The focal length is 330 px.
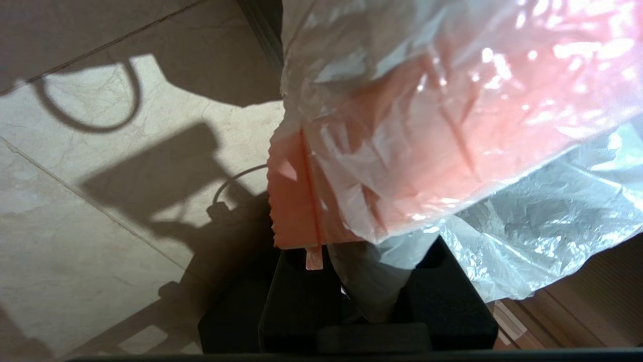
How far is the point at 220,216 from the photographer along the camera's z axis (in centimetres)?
46.8

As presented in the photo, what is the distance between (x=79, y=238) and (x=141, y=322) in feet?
0.753

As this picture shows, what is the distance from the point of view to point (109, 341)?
20.87 inches

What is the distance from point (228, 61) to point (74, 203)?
0.745ft

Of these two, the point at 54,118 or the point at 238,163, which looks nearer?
the point at 54,118

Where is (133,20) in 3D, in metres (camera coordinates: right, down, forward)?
(-0.155, -0.138, 0.273)

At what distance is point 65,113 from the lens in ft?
0.961

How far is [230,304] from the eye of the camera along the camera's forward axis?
50.2cm

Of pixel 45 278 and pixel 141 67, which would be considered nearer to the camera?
pixel 141 67

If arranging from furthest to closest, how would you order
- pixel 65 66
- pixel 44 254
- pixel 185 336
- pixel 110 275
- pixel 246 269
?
1. pixel 185 336
2. pixel 246 269
3. pixel 110 275
4. pixel 44 254
5. pixel 65 66

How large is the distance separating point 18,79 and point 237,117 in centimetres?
18.7

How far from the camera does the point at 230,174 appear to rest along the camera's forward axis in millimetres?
429

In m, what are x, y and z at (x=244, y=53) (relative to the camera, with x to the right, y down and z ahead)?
(-0.076, -0.134, 0.335)

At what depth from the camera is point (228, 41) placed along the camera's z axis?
0.320 m

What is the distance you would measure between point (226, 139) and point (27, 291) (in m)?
0.305

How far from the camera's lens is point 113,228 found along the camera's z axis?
39.6cm

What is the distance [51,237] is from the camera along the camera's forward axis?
1.195ft

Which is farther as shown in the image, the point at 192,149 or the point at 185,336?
the point at 185,336

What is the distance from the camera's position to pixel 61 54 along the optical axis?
0.868ft

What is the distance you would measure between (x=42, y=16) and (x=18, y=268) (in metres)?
0.286

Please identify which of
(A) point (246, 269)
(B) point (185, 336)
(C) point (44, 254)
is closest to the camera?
(C) point (44, 254)

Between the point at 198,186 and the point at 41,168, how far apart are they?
153mm

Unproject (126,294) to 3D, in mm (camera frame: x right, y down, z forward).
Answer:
(-283, 162, 480)
